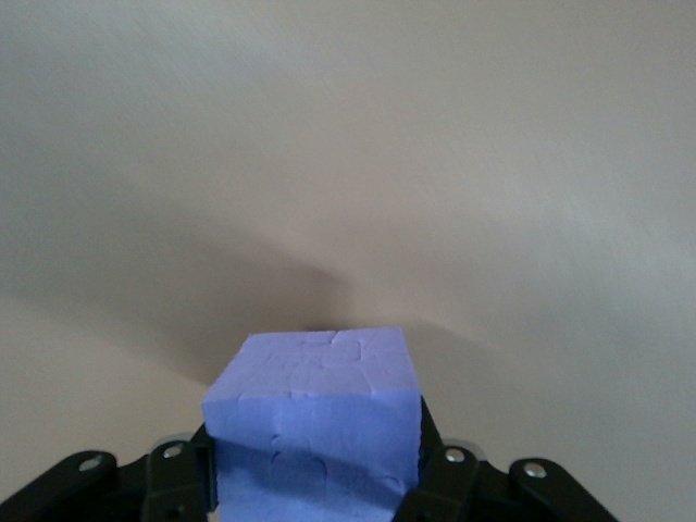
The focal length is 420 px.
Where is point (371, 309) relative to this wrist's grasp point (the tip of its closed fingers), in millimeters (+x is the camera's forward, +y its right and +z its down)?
(42, 20, -41)

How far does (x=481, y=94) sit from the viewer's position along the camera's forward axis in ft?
0.590

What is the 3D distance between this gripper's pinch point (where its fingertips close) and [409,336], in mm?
66

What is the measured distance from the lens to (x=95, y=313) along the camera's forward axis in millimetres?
209

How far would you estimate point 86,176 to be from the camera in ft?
0.625

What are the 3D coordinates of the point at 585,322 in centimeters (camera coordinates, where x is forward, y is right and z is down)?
(20.7, 11.6, 2.8)

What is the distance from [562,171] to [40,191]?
0.782 feet

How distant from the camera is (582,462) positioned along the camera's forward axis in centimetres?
22.9

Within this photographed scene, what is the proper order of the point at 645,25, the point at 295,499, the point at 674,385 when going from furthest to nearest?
the point at 674,385
the point at 645,25
the point at 295,499

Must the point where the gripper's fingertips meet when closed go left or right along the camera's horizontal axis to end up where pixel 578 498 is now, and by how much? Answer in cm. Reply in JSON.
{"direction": "right", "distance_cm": 6.2}

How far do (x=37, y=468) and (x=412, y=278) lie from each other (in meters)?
0.232

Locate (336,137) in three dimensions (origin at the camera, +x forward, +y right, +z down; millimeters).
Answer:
(185, -7, -56)

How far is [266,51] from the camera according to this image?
176mm

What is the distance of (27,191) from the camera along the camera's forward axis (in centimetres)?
19.3

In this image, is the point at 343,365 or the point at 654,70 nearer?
the point at 343,365

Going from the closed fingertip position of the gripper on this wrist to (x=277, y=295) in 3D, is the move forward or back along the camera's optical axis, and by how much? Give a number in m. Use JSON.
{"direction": "forward", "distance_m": 0.041}

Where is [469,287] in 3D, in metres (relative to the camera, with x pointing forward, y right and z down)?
(0.203, 0.057, 0.011)

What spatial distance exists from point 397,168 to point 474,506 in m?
0.136

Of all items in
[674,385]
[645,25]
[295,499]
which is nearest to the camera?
[295,499]

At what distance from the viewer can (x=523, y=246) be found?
0.647ft

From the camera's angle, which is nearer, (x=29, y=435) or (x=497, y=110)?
(x=497, y=110)

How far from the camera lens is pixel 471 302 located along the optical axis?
0.205m

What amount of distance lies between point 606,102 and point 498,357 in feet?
0.414

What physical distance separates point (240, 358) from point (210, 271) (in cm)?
7.5

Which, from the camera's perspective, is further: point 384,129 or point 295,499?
point 384,129

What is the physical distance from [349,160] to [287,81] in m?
0.042

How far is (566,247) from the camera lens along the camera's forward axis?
197mm
